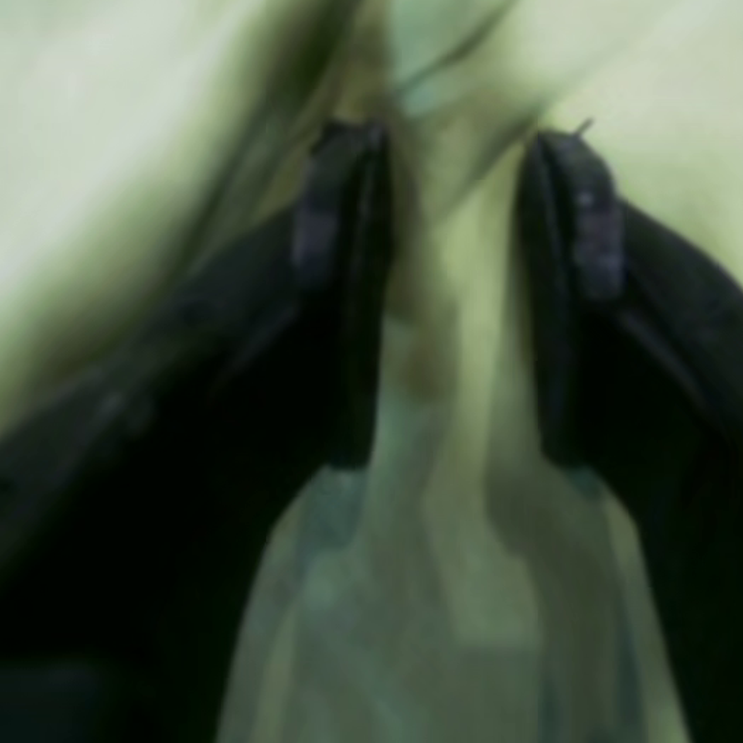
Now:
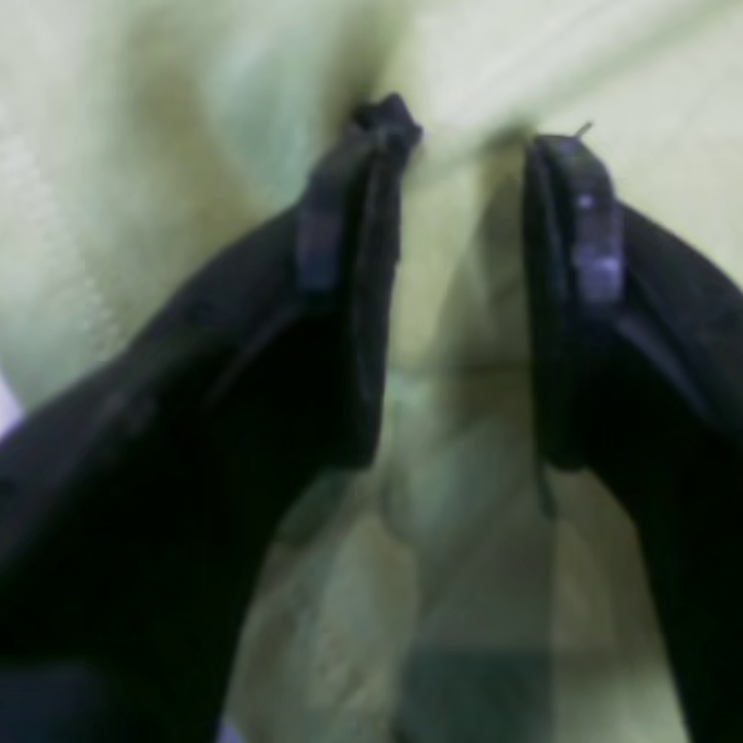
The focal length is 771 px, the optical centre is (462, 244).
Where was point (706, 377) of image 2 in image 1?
on the gripper
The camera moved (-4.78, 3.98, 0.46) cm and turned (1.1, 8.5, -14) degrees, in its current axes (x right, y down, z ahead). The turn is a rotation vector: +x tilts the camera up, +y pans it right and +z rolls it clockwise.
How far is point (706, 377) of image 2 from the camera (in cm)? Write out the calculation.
Same point in image 1: it moves with the camera, so can't triangulate
Estimated depth ~ 7.1 cm
